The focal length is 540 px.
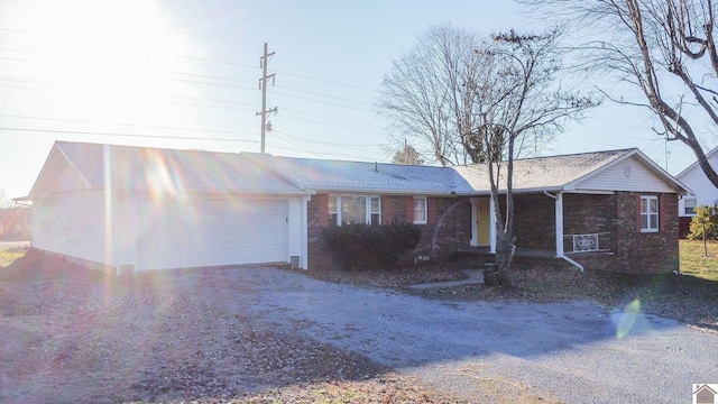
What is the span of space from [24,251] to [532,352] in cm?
2318

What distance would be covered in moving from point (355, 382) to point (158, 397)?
81.2 inches

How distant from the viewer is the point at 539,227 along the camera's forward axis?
64.3 ft

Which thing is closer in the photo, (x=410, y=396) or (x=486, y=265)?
(x=410, y=396)

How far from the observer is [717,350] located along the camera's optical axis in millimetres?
7672

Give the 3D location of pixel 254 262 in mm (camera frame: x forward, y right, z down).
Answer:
(15836, -3049, 1745)

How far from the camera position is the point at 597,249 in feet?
60.7

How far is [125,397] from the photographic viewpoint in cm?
540

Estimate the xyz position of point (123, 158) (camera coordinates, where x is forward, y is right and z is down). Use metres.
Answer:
(16.61, -7.17, -1.32)

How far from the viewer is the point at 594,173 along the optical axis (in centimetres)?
1700

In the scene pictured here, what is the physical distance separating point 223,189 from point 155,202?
1784 millimetres

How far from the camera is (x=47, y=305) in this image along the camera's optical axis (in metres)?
10.1

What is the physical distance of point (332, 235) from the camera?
16391 mm

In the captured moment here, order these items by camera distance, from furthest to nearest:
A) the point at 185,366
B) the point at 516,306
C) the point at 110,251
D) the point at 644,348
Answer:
the point at 110,251, the point at 516,306, the point at 644,348, the point at 185,366

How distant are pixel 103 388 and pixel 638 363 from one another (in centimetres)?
632

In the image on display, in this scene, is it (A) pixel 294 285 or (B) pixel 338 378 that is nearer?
(B) pixel 338 378

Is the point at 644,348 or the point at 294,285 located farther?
the point at 294,285

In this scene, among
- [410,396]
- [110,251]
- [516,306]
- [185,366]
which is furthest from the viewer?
[110,251]

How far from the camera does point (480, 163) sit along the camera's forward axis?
23.5 m

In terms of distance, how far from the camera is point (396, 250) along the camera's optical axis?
17.0 meters

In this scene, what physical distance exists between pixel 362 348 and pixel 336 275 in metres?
7.95

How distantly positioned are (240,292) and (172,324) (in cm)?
325

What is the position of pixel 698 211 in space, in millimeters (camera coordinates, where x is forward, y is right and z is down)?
(30250, 18843, 529)
